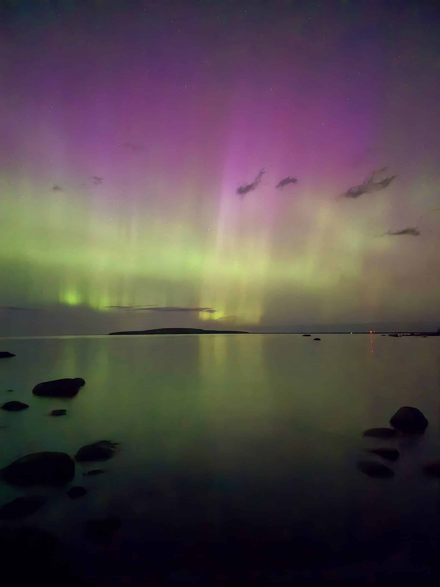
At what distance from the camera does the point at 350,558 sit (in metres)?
7.01

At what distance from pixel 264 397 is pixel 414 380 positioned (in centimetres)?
1776

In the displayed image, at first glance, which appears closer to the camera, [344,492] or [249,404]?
[344,492]

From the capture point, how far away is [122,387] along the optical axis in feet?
98.9

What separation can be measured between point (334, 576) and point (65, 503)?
686cm

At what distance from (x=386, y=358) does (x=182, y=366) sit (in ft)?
121

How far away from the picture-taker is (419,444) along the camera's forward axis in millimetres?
14000

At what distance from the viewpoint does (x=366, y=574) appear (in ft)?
21.5

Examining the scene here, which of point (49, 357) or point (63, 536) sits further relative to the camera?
point (49, 357)

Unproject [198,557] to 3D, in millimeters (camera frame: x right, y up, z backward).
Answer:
(-451, -5491, -7016)

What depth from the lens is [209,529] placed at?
8094 millimetres

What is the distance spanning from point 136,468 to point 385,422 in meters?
13.5

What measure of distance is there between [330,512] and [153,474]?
577 cm

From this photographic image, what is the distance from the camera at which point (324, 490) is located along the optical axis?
1029cm

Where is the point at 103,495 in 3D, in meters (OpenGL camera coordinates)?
(-3.35, -5.79, -9.66)

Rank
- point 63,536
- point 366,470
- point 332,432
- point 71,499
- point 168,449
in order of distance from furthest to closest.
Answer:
1. point 332,432
2. point 168,449
3. point 366,470
4. point 71,499
5. point 63,536

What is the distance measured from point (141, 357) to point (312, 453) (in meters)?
52.3

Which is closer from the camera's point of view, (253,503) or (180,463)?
(253,503)

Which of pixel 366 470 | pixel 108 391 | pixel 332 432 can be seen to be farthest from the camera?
pixel 108 391

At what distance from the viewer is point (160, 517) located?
8578 millimetres

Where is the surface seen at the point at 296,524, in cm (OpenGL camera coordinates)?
(188, -568, -826)

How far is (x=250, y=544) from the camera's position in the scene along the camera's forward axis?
745 centimetres

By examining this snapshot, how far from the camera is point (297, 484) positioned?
1077 cm
